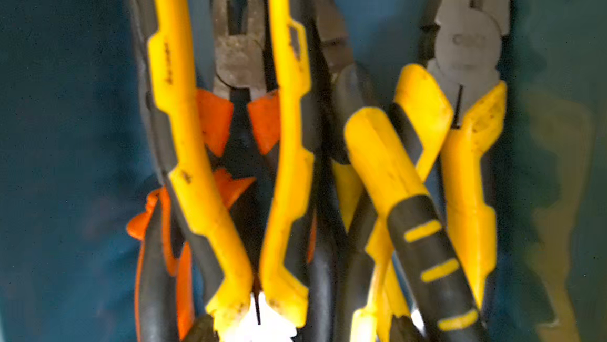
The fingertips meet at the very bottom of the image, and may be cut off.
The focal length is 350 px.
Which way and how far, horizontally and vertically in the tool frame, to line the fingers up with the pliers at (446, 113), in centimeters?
Right 4.5 centimeters, up 4.6 centimeters.
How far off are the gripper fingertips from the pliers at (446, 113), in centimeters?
7.3 centimeters.
